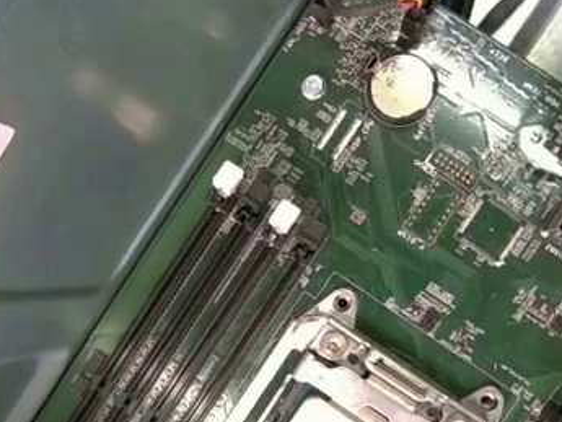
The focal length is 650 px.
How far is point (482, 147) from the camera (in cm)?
20.3
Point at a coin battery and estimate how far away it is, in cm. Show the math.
Pixel: (399, 85)
Endpoints: (365, 89), (437, 89)
Size in the image = 437 - 365 = 72 px
Actual size ≈ 2.2 cm
Distance = focal length × actual size / size in the image = 650 × 2.2 / 72 = 19.9 cm
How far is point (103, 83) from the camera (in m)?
0.13
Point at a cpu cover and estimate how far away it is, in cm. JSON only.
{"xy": [399, 383], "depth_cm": 20.1}
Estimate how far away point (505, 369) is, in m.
0.20
